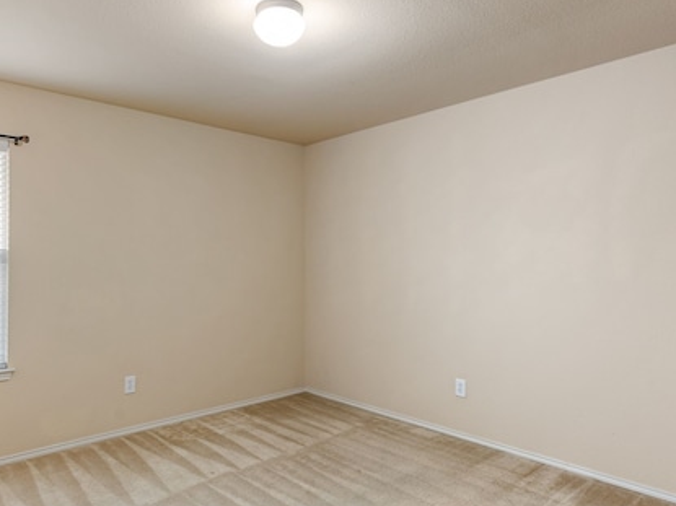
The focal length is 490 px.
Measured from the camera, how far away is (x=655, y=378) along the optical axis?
285 centimetres

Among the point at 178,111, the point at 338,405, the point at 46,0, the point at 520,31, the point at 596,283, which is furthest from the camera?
the point at 338,405

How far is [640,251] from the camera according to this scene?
2928 mm

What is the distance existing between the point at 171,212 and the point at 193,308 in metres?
0.80

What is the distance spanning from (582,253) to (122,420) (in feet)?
10.9

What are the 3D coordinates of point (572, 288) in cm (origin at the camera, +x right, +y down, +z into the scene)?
(143, 23, 318)

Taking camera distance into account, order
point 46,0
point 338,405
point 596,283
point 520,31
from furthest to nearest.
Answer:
point 338,405 → point 596,283 → point 520,31 → point 46,0

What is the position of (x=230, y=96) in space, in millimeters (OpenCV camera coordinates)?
(-755, -1077, 3356)

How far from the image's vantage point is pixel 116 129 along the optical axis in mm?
3459

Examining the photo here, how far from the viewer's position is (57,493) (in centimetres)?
250

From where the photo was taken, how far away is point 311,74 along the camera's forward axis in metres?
3.02

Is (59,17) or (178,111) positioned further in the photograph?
(178,111)

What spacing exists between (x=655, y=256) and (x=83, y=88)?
3585 mm

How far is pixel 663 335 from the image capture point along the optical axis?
2839 millimetres

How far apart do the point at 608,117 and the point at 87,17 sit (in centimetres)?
287

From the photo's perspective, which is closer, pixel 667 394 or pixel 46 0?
pixel 46 0

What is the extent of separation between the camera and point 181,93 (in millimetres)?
3256

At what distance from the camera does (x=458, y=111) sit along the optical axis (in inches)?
147

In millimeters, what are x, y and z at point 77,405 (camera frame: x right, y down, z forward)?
(-1828, 1072, 3201)

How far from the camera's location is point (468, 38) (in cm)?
264

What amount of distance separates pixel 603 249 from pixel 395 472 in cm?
182

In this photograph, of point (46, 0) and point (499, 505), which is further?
point (499, 505)

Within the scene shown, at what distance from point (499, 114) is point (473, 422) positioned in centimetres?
216
